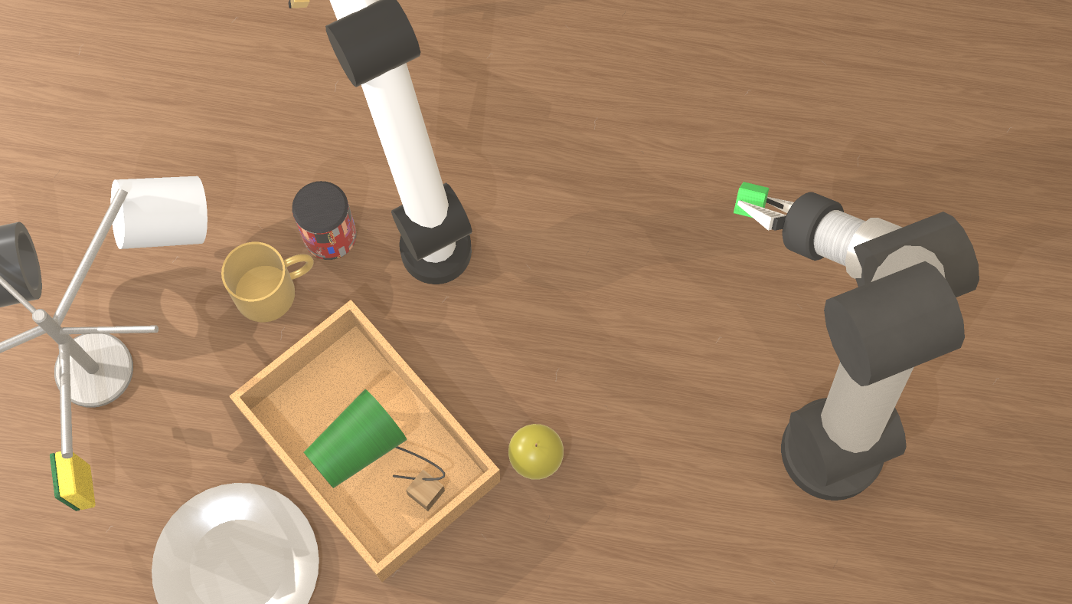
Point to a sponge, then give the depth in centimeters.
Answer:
[72, 481], 171.6 centimeters

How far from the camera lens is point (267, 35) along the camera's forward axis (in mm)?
2112

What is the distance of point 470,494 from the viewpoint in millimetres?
1826

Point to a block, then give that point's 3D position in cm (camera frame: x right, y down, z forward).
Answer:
[425,490], at (-14.2, 24.3, 186.4)

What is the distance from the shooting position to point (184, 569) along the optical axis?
1.86m

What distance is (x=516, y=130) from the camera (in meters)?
2.07

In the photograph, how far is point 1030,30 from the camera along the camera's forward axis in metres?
2.13

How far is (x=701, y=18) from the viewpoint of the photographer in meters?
2.13

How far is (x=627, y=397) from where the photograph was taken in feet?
6.38

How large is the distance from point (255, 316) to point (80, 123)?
402mm

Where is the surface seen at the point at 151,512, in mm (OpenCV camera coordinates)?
(-501, 274, 1889)

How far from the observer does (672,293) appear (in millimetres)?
1992

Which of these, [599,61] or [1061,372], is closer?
[1061,372]

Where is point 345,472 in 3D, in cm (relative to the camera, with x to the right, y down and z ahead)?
(-24.0, 21.5, 182.9)

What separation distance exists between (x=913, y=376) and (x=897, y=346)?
49.7 cm

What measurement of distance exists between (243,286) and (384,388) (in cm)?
24.5

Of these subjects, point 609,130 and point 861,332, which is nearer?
point 861,332

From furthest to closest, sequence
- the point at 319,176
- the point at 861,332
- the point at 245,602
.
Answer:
the point at 319,176 > the point at 245,602 > the point at 861,332

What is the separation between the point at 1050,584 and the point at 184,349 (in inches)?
46.50
